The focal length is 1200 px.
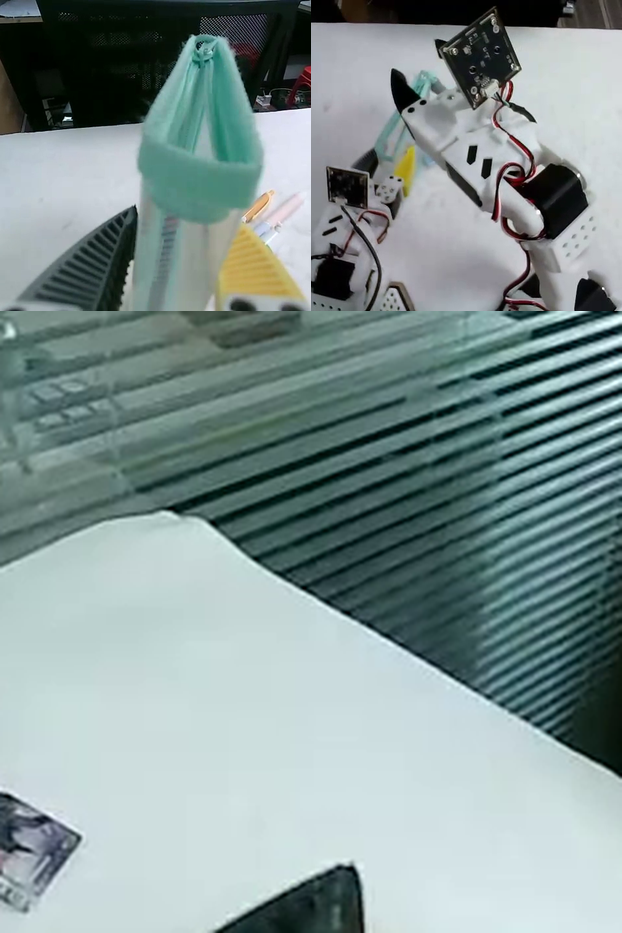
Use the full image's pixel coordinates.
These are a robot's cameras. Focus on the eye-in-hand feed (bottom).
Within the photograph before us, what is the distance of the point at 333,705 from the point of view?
0.643 metres

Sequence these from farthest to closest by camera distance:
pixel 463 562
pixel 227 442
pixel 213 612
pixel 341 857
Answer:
pixel 463 562, pixel 227 442, pixel 213 612, pixel 341 857

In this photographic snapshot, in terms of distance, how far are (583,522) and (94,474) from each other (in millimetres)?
553

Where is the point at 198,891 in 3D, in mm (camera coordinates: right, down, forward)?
(-51, 121, 537)

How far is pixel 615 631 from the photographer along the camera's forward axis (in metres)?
1.295

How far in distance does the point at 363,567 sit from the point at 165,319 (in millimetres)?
292

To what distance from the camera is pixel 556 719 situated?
1.299 meters

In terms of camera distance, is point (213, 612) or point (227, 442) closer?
point (213, 612)

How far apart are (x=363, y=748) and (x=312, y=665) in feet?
0.247

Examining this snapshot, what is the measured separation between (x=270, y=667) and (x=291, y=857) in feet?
0.474

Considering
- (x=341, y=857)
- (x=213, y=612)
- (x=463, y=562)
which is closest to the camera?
(x=341, y=857)

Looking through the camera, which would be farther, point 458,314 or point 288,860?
point 458,314

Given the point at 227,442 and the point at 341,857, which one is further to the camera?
the point at 227,442

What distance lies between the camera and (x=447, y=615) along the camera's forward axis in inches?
43.36

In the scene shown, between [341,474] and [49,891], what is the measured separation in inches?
19.33

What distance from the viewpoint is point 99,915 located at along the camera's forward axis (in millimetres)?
525

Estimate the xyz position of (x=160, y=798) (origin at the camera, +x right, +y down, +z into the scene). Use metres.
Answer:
(-0.072, 0.086, 0.586)

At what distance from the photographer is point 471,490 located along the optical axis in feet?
3.455

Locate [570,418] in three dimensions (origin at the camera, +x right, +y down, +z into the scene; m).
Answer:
(0.237, -0.186, 1.095)

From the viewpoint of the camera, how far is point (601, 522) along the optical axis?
119.5 centimetres

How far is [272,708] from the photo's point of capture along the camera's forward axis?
641mm

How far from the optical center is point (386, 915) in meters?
0.523

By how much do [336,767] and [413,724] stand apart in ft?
0.172
